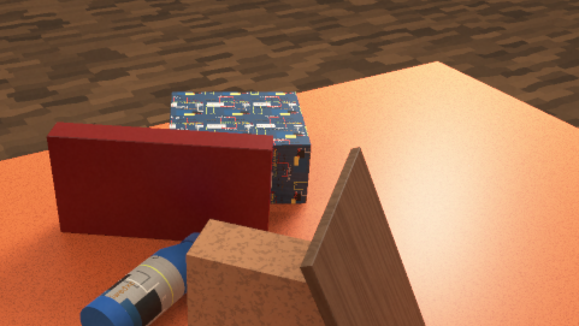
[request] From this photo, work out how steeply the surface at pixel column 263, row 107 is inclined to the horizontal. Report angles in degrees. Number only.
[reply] 0
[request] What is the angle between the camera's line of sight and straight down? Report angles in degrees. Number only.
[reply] 60
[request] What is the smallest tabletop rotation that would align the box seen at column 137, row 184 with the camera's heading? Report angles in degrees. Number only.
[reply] 90
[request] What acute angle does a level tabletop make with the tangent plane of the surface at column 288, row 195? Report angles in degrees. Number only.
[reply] 90
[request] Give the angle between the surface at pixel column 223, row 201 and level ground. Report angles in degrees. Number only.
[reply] 90
